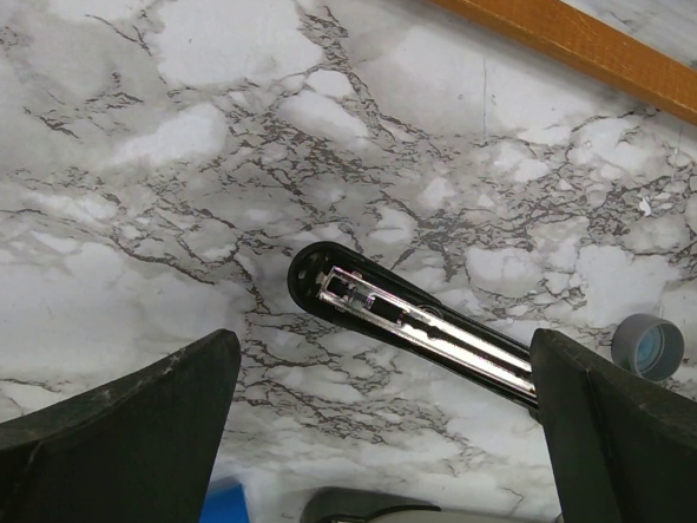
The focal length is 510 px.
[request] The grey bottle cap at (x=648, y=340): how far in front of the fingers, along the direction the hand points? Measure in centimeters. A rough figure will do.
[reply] Around 6cm to go.
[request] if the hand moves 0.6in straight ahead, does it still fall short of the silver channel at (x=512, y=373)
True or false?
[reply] True.
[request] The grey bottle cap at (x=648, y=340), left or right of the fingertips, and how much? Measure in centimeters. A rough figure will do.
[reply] About 13cm right.
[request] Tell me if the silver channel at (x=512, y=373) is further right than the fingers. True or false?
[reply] True.
